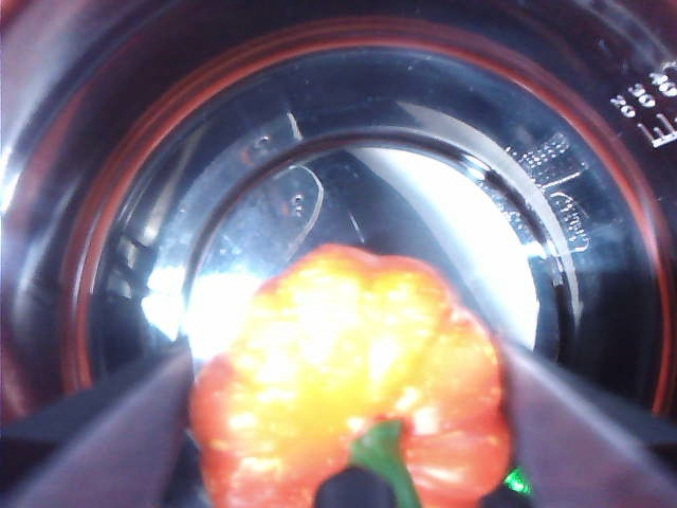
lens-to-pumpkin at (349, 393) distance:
94 millimetres
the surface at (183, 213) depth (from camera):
159 millimetres
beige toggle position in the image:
no beige toggle visible
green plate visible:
no
